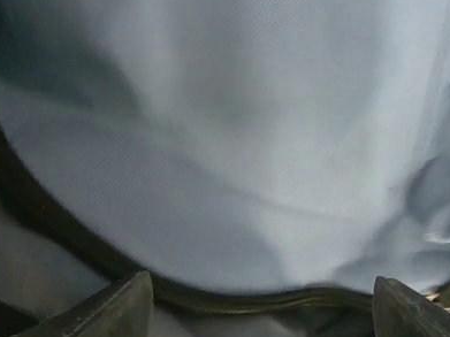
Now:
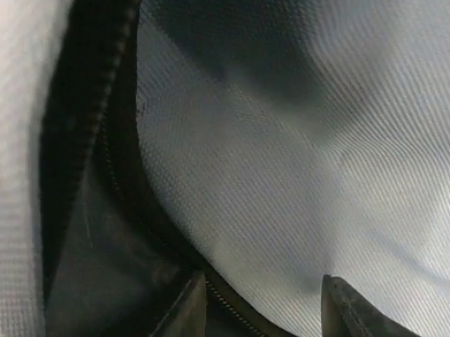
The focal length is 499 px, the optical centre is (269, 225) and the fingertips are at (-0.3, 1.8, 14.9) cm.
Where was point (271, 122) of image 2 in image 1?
[106, 125]
